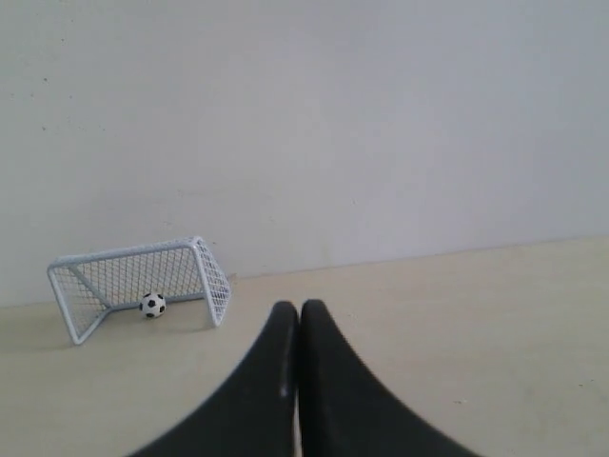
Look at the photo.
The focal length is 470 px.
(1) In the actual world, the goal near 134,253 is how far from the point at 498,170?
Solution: Looks like 50.9 centimeters.
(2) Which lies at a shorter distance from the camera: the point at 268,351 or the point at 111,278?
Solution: The point at 268,351 is the nearer one.
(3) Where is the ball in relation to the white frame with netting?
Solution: The ball is inside the white goal, in front of its net.
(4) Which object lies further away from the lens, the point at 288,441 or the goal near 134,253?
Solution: The goal near 134,253 is farther.
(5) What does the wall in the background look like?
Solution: Plain and pale, whitish grey
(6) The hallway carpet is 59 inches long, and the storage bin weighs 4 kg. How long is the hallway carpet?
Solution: 59 inches
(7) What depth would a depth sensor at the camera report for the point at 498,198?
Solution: Roughly 68.1 centimeters.
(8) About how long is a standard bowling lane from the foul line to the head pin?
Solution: It is 60 feet, or about 18.3 metres, from the foul line to the head pin.
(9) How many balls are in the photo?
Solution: One
